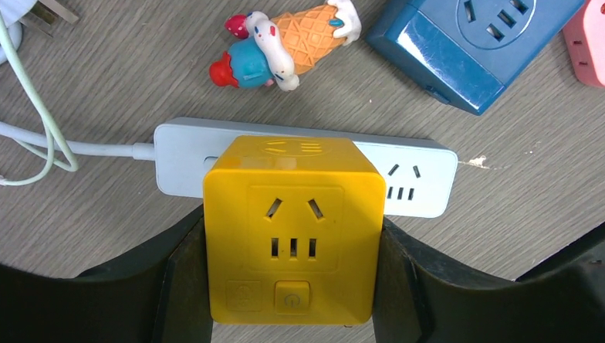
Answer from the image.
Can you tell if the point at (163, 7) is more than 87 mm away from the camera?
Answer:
Yes
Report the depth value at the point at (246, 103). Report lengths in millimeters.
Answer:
206 mm
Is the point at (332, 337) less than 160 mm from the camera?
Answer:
No
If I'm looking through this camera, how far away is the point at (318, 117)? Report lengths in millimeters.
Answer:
208 mm
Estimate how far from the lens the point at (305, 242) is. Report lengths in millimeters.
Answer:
109 mm
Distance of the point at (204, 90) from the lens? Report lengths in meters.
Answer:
0.204 m
